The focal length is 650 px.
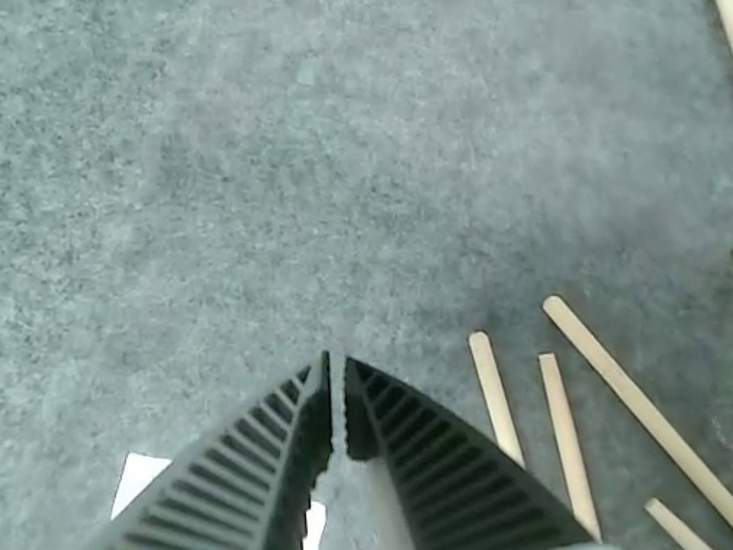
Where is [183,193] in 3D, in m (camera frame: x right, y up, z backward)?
(-0.058, 0.026, -0.208)

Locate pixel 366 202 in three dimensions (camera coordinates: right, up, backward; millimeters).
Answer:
(0, 22, -202)

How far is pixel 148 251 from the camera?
0.207 metres

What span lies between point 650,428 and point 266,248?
0.124m

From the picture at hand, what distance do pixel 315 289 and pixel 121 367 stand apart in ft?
0.211

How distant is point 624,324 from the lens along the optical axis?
191 millimetres

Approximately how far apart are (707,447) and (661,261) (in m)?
0.054

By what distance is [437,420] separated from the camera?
0.355ft

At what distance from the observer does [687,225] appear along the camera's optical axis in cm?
19.2

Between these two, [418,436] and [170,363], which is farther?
[170,363]

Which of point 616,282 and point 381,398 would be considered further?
point 616,282

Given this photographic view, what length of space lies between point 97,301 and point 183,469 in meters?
0.126

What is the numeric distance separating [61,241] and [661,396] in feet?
0.616

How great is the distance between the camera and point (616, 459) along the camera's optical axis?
0.187m

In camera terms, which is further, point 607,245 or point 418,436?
point 607,245

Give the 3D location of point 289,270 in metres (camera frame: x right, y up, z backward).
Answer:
(-0.024, 0.001, -0.202)

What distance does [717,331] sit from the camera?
188 mm

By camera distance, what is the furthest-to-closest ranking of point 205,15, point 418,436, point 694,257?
point 205,15, point 694,257, point 418,436

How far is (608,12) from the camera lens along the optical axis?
0.201 m

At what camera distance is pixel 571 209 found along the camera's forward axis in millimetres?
196

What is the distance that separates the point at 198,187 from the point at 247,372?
2.35 inches

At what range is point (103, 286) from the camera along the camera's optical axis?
0.680ft

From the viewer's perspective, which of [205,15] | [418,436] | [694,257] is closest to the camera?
[418,436]
